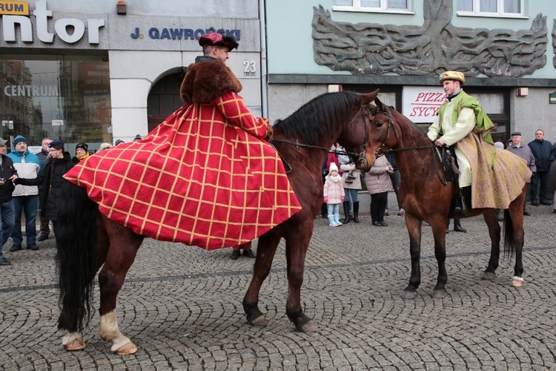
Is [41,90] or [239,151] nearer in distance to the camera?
[239,151]

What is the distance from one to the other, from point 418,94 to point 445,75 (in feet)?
28.7

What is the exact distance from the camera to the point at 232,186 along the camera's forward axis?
4012 mm

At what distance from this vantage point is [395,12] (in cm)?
1385

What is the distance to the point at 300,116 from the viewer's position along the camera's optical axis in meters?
4.72

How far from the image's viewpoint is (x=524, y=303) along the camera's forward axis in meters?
5.18

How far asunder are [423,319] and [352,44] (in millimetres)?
10049

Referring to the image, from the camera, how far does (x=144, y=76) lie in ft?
41.8

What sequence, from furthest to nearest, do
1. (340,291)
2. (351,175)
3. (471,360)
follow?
(351,175) > (340,291) > (471,360)

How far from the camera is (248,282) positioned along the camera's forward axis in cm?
636

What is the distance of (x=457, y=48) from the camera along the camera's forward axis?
557 inches

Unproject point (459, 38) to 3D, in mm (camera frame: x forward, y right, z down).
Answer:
(14242, 4858, -3928)

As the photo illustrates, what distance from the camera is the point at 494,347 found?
13.2 feet

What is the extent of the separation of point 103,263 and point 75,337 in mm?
618

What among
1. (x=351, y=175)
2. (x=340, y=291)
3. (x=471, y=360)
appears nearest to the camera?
(x=471, y=360)

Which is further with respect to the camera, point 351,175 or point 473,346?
point 351,175

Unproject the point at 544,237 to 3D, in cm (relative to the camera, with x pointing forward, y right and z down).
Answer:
(905, 452, 89)

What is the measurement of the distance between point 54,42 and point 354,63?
23.6 feet

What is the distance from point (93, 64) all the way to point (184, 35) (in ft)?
7.64

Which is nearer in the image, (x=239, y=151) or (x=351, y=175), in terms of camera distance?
(x=239, y=151)

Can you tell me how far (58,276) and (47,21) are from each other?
9.78 metres

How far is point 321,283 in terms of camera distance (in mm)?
6195

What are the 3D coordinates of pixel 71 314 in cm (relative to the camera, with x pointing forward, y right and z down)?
(399, -155, 96)
